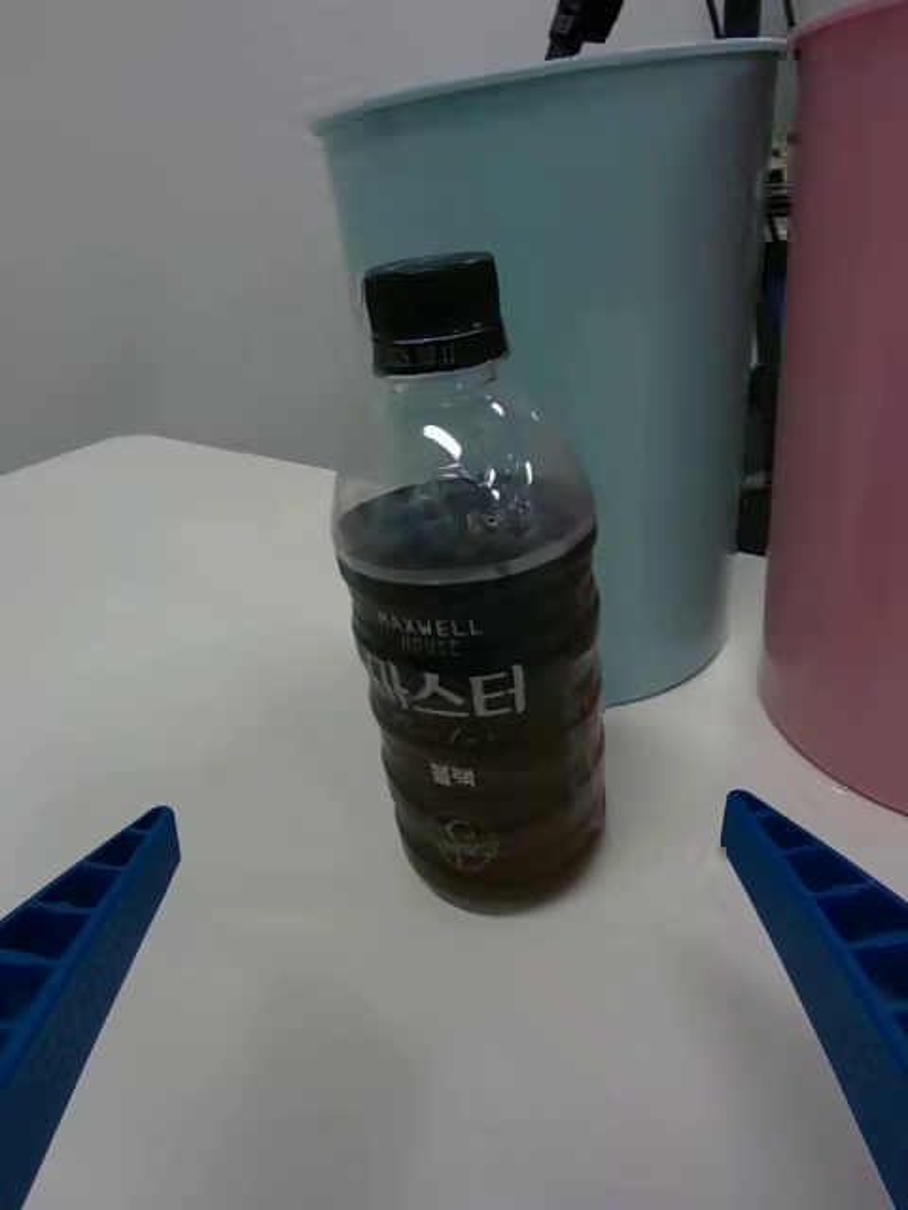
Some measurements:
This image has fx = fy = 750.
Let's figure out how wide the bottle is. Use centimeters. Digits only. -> 6.1
